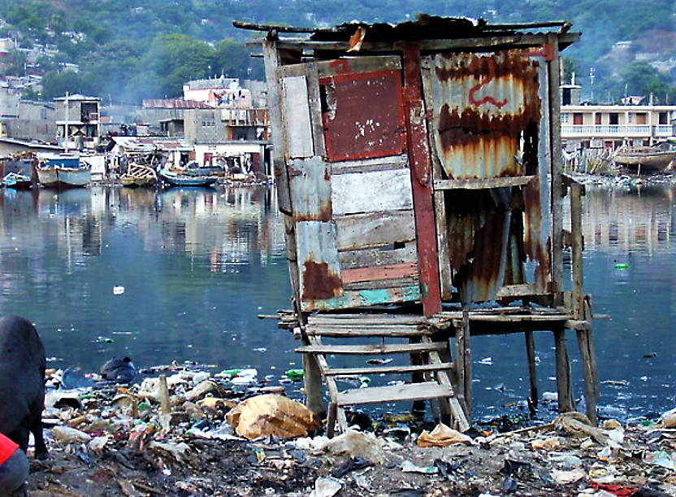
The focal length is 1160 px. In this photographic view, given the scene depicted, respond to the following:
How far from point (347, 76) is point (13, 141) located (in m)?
65.3

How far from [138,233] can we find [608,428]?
2428 cm

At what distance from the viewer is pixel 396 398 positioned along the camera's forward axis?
994cm

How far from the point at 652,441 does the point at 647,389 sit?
3.84 metres

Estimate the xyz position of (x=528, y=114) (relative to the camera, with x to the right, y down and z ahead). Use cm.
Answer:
(188, -132, 1142)

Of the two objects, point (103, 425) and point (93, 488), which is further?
point (103, 425)

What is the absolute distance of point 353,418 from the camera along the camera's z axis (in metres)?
11.3

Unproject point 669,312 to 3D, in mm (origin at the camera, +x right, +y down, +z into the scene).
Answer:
(5285, 1022, 18406)

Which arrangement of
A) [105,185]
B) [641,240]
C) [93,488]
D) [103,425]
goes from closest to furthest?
[93,488] < [103,425] < [641,240] < [105,185]

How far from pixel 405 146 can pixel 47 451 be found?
489 cm

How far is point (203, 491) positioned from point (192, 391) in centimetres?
460

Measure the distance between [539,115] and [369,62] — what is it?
1787 mm

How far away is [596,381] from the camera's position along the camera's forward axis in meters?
11.5

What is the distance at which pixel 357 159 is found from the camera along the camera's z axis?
1118 centimetres

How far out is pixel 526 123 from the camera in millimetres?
11445

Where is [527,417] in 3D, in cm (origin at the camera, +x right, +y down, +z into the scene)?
(200, 178, 1217)

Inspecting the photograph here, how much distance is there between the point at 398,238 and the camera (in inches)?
444

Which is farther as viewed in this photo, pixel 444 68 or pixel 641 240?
pixel 641 240

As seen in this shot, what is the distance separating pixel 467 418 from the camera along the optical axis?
1020 cm

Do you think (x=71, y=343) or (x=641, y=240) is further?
(x=641, y=240)

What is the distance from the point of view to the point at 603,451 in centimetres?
898

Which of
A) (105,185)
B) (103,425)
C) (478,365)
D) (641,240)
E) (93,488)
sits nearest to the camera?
(93,488)

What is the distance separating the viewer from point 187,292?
68.9ft
